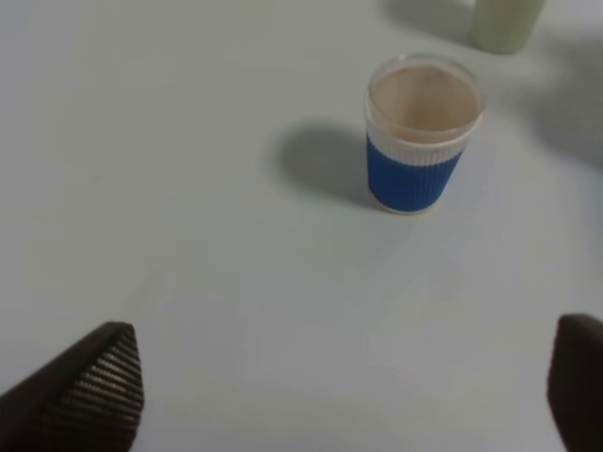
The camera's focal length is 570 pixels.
can see the blue cup = yes
the spot at pixel [94, 148] distance from lens = 11.4 in
